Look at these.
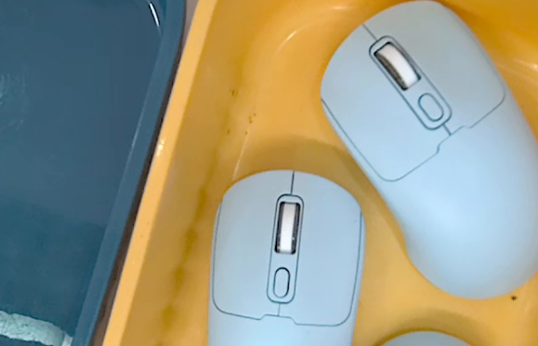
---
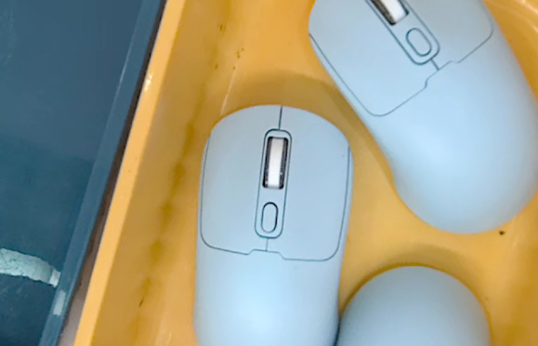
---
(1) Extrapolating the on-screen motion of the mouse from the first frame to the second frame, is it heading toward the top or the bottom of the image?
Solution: The top
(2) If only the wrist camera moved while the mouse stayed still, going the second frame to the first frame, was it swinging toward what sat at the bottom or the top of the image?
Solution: The top
